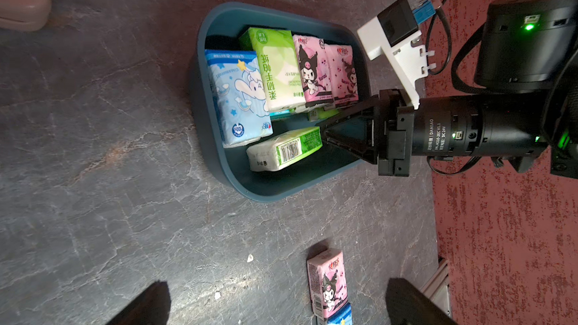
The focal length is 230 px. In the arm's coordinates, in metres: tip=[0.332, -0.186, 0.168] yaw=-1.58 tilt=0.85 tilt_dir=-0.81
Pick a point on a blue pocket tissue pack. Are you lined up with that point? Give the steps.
Blue pocket tissue pack: pixel (237, 84)
Going straight down, the gripper lands at: (173, 230)
Offset right in the picture ≈ 0.028 m
Offset up in the picture ≈ 0.119 m
Picture right, in the arm's axes = (cos(yaw), sin(yaw)) = (cos(-1.58), sin(-1.58)) = (-0.009, -1.000)
Picture up, in the arm's axes = (-sin(yaw), cos(yaw)) = (1.000, -0.009)
Move = offset right * picture right + offset up * picture up = 0.028 * (-0.009, -1.000) + 0.119 * (1.000, -0.009) = (0.119, -0.029) m
Target = tip + move = (0.332, -0.186) + (0.119, -0.029) = (0.451, -0.215) m
Length of the move = sqrt(0.119^2 + (-0.029)^2) = 0.122 m
Lined up (within 0.02 m)? 0.122 >= 0.02, so no
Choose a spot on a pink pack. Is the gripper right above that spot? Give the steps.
Pink pack: pixel (327, 284)
Going straight down, the gripper lands at: (173, 230)
Offset right in the picture ≈ 0.190 m
Offset up in the picture ≈ -0.085 m
Picture right, in the arm's axes = (cos(yaw), sin(yaw)) = (cos(-1.58), sin(-1.58)) = (-0.009, -1.000)
Picture up, in the arm's axes = (-sin(yaw), cos(yaw)) = (1.000, -0.009)
Move = offset right * picture right + offset up * picture up = 0.190 * (-0.009, -1.000) + (-0.085) * (1.000, -0.009) = (-0.087, -0.189) m
Target = tip + move = (0.332, -0.186) + (-0.087, -0.189) = (0.245, -0.375) m
Length of the move = sqrt((-0.087)^2 + (-0.189)^2) = 0.208 m
Lined up (within 0.02 m)? 0.208 >= 0.02, so no
